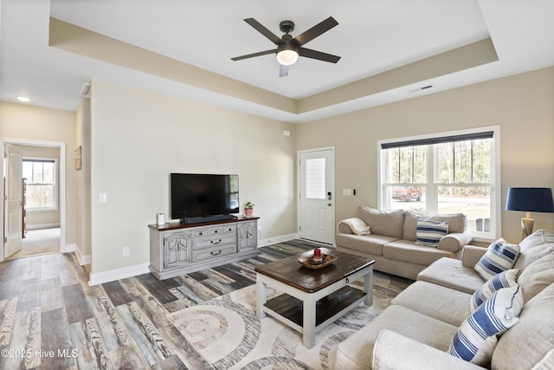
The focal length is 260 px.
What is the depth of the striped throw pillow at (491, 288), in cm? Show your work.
Opposite edges: (469, 301), (520, 271)
True size ~ 39.0 cm
Size in pixels = sqrt((520 - 469)**2 + (301 - 271)**2) = 59 px
Distance from the camera = focal length * true size / size in pixels = 260 * 39.0 / 59 = 171.9 cm
